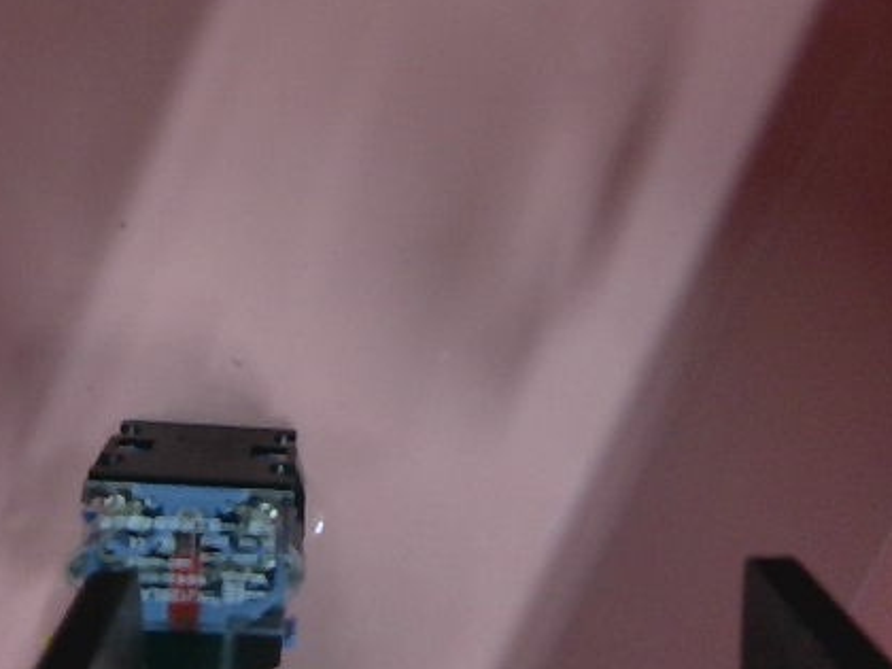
Q: For a straight-on approach to the button @ [194, 534], what lateral and vertical repositioning does the gripper need first?
[A] right by 3.8 cm; up by 1.1 cm [B] left by 3.8 cm; up by 1.1 cm
A: B
Q: Tell me the distance from the camera to the button @ [194, 534].
[A] 67.4 cm [B] 15.4 cm [C] 32.2 cm [D] 7.4 cm
A: B
